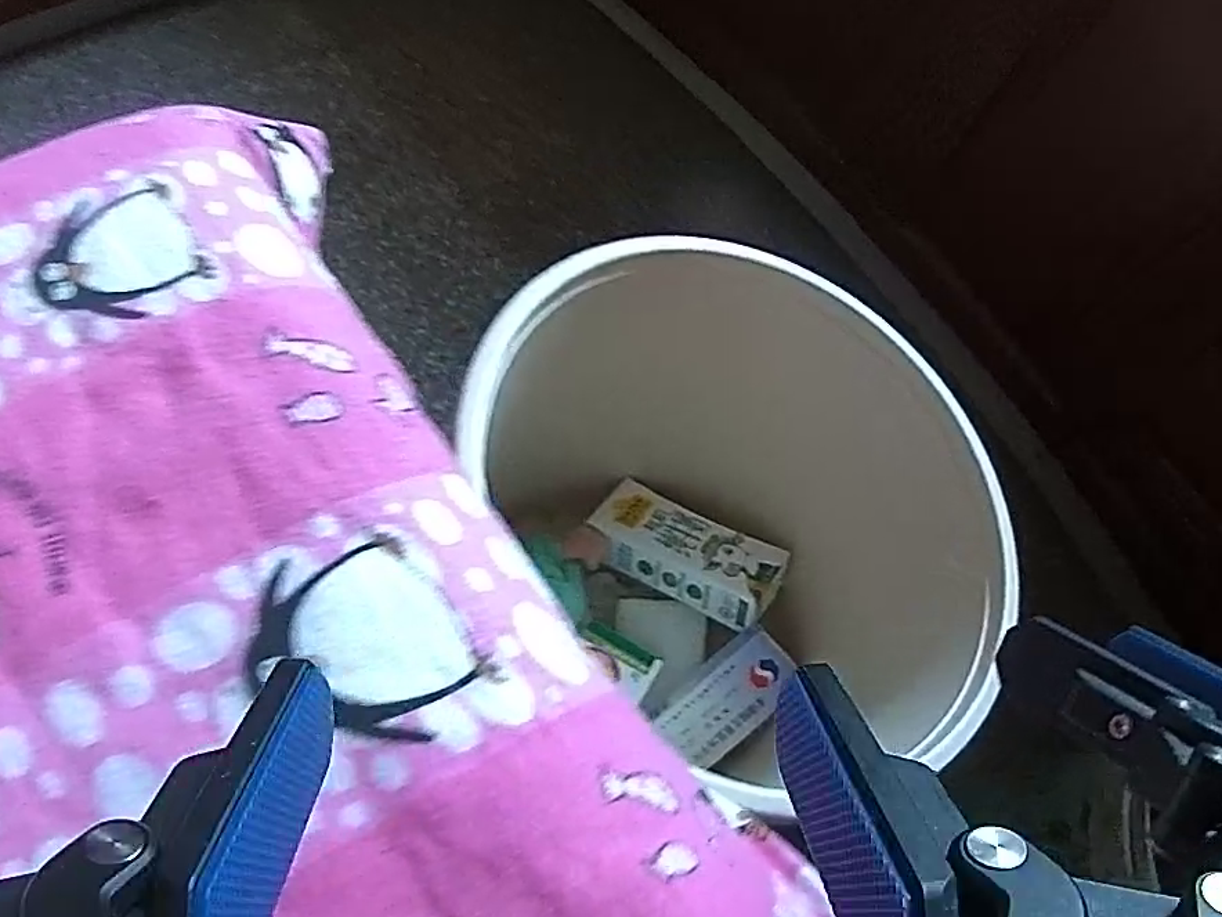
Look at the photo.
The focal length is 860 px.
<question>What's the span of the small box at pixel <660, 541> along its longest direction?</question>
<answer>Approximately 12.3cm</answer>
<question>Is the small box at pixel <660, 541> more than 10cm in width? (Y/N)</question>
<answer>N</answer>
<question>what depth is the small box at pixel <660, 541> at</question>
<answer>Approximately 52.1cm</answer>
